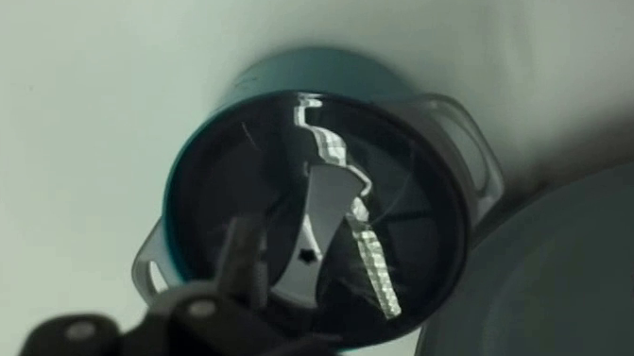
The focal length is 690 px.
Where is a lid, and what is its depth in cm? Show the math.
Location: (306, 159)
Opposite edges: (186, 146), (457, 276)
Apparent span = √((457 − 186)² + (276 − 146)²) = 301 px
Physical span ≈ 11.1 cm
Distance from the camera = focal length × physical span / apparent span = 690 × 11.1 / 301 = 25.4 cm
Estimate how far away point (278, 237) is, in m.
0.243
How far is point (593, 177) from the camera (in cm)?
30.5
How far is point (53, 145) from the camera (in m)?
0.351
